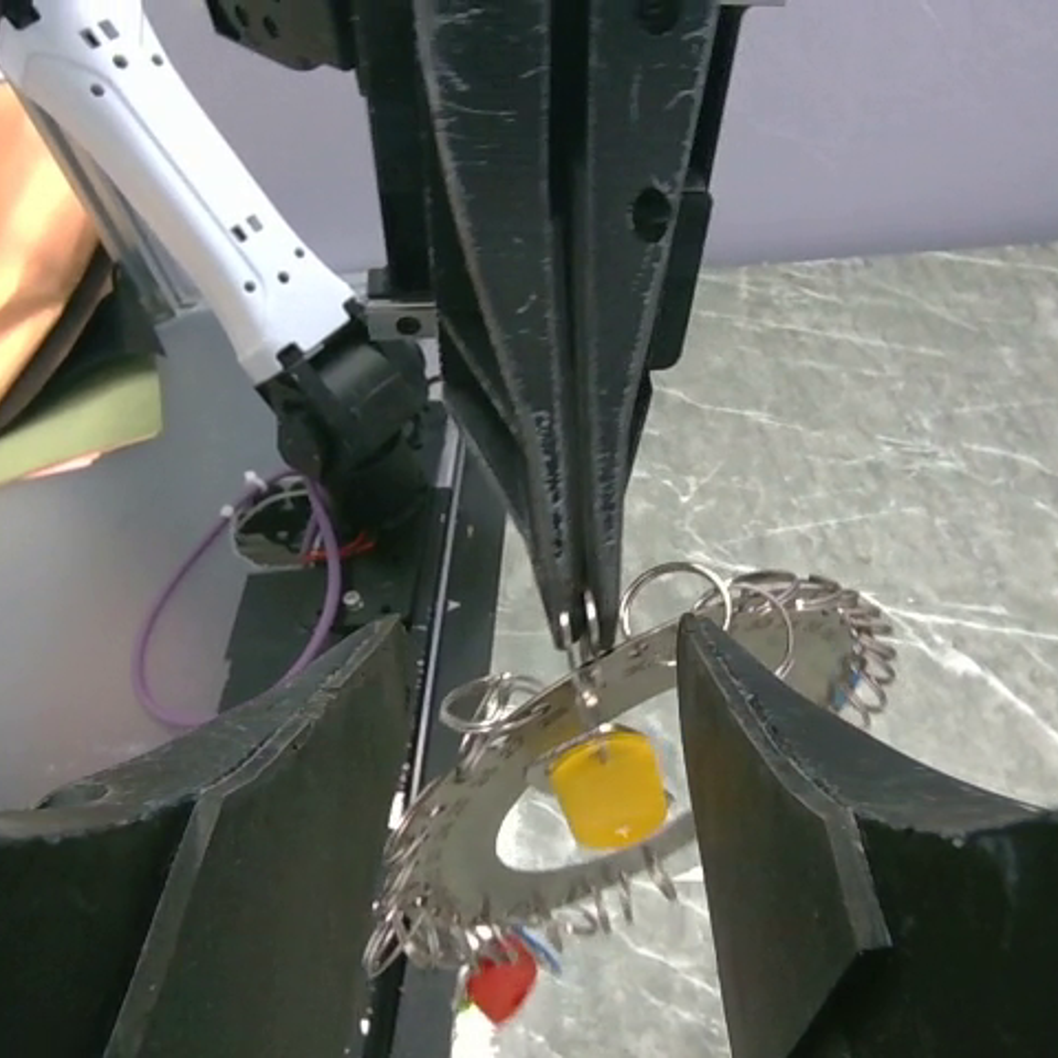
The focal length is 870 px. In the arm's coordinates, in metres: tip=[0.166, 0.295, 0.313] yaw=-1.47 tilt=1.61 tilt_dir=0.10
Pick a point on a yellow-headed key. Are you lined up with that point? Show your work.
Yellow-headed key: at (611, 790)
Going straight down, the gripper lands at: (560, 723)
Error right in the picture ≈ 0.009 m
Error up in the picture ≈ -0.010 m
Picture right, in the arm's axes = (cos(yaw), sin(yaw)) = (cos(-1.47), sin(-1.47)) = (0.101, -0.995)
Picture up, in the arm's axes = (-sin(yaw), cos(yaw)) = (0.995, 0.101)
Move = error right × picture right + error up × picture up = 0.009 × (0.101, -0.995) + (-0.010) × (0.995, 0.101) = (-0.009, -0.010) m
New position = tip + move = (0.166, 0.295) + (-0.009, -0.010) = (0.157, 0.285) m
Length of the move = √((-0.009)² + (-0.010)²) = 0.013 m
Lined up (within 0.02 m)? 0.013 < 0.02, so yes
